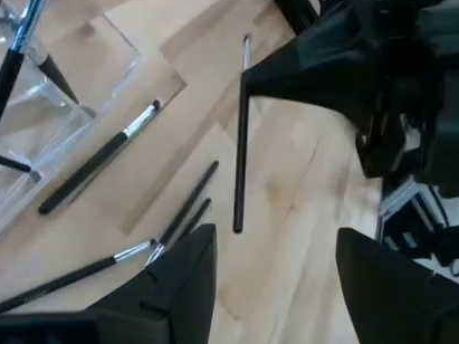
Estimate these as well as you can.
[request] Where's the thin black brush handle near (13,59) relative to the claw, left or right?
[reply] Left.
[request] Measured only along the gripper's pointing direction, how far away from the fingertips is the thin black brush handle near (13,59)? No need to be exact.
[reply] 0.06 m.
